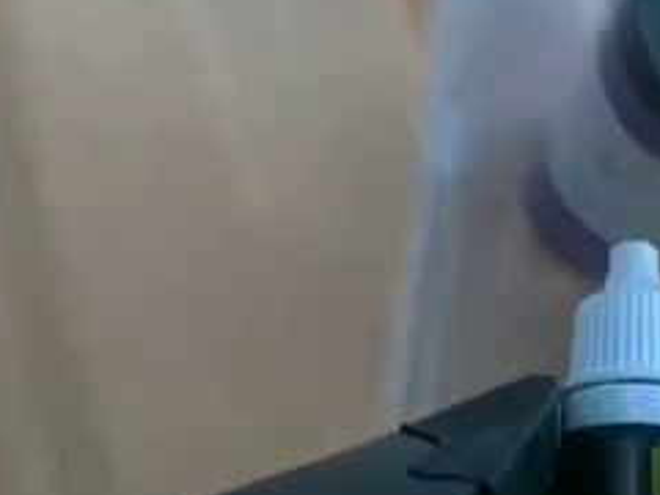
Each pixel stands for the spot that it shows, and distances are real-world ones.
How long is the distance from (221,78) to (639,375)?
0.119m

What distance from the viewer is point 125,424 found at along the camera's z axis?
17.2 centimetres

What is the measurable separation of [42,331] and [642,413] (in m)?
0.120

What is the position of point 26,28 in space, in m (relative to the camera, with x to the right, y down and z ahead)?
(-0.055, -0.042, 0.189)

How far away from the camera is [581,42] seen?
7.38 inches

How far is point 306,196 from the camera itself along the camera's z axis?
0.181 meters

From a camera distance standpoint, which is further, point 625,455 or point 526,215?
point 526,215

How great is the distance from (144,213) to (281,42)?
0.142 feet

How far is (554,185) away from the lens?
0.166 m

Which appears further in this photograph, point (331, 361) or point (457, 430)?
point (331, 361)

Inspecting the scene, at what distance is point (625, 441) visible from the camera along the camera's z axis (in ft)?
0.285

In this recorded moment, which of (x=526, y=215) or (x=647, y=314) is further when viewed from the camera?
(x=526, y=215)

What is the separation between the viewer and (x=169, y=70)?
18.7cm

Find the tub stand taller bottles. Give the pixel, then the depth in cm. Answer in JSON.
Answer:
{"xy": [529, 37], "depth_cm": 18.8}

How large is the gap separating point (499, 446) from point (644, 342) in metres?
0.025

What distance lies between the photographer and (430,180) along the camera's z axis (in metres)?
0.181

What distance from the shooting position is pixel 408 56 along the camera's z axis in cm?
18.7

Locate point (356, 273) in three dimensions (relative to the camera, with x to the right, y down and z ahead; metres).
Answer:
(0.006, 0.005, 0.177)
